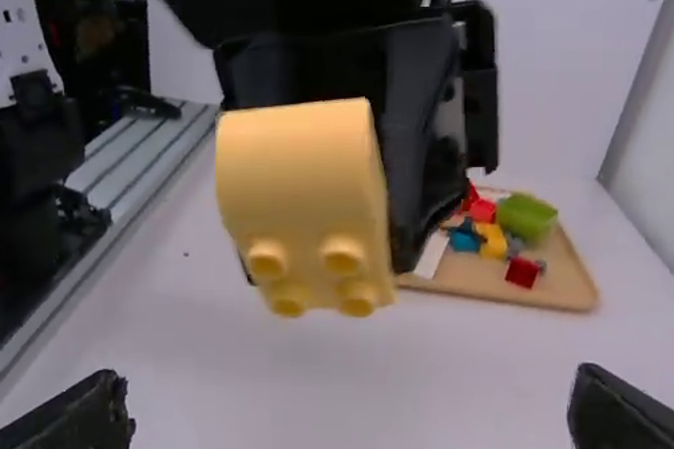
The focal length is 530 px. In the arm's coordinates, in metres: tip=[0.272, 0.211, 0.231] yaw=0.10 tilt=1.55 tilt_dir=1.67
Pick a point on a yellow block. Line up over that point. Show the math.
Yellow block: at (300, 178)
Spot straight below the gripper: below the picture
Error right in the picture: about -0.014 m
Error up in the picture: about 0.025 m
Picture right, in the arm's axes = (cos(yaw), sin(yaw)) = (cos(0.10), sin(0.10)) = (0.995, 0.100)
Picture up, in the arm's axes = (-sin(yaw), cos(yaw)) = (-0.100, 0.995)
Move = error right * picture right + error up * picture up = -0.014 * (0.995, 0.100) + 0.025 * (-0.100, 0.995) = (-0.016, 0.023) m
New position = tip + move = (0.272, 0.211) + (-0.016, 0.023) = (0.256, 0.234) m
Length of the move = sqrt((-0.016)^2 + 0.023^2) = 0.028 m
Already lined up (within 0.02 m)? 0.028 >= 0.02, so no
